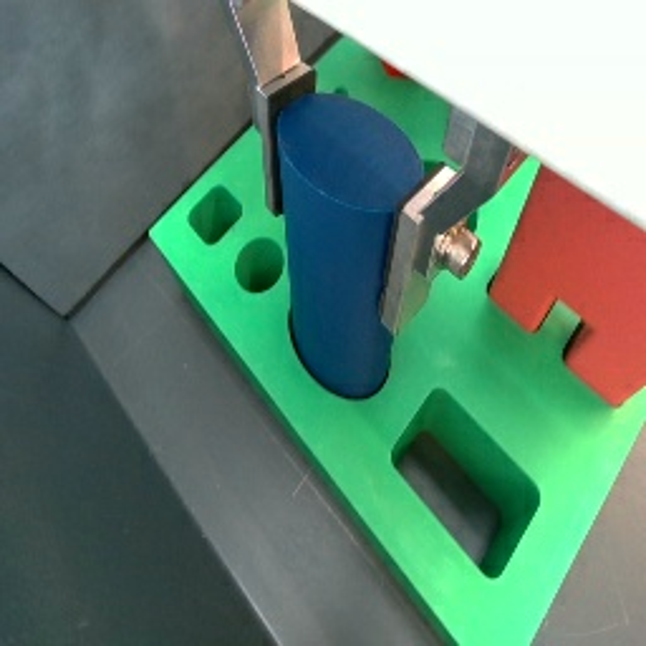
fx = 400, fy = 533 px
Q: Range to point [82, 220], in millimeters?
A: 268 millimeters
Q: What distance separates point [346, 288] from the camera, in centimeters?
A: 14.0 centimeters
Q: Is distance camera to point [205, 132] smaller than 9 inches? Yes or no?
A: No
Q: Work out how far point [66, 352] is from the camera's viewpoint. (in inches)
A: 9.5 inches
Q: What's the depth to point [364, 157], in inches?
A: 5.2 inches
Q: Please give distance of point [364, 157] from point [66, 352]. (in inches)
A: 8.2 inches
